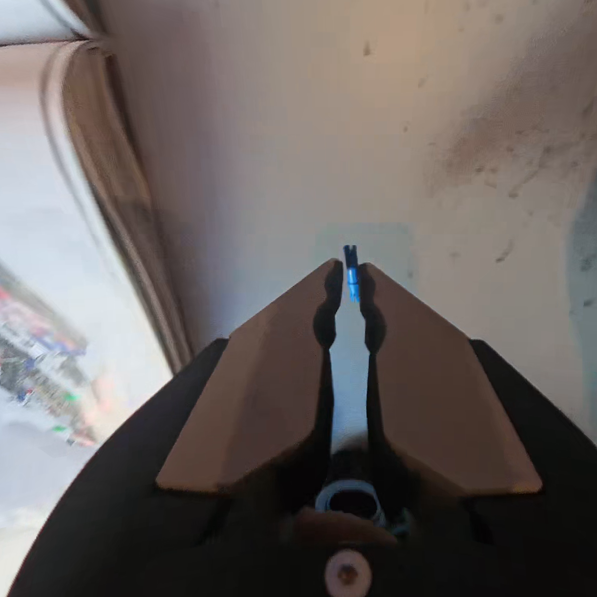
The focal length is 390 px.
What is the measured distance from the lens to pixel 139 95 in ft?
0.583

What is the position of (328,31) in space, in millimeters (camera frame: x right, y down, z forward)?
(14, -104, 154)

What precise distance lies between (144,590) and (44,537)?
0.070 feet

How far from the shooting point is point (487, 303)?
0.176 meters

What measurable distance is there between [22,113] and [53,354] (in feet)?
0.360

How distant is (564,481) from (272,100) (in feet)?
0.539

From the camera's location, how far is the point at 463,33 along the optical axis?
5.65 inches

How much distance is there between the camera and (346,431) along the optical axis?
0.713 ft

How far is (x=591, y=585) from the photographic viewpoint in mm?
47

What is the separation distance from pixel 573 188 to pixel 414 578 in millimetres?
168

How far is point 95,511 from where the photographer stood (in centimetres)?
6.5

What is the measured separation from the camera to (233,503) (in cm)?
6.4

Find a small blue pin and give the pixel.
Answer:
[350,274]

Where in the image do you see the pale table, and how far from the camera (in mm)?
(340,12), 151 mm

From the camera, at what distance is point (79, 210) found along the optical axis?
0.522ft

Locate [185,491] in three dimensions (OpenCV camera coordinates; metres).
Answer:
(-0.017, 0.031, 0.066)
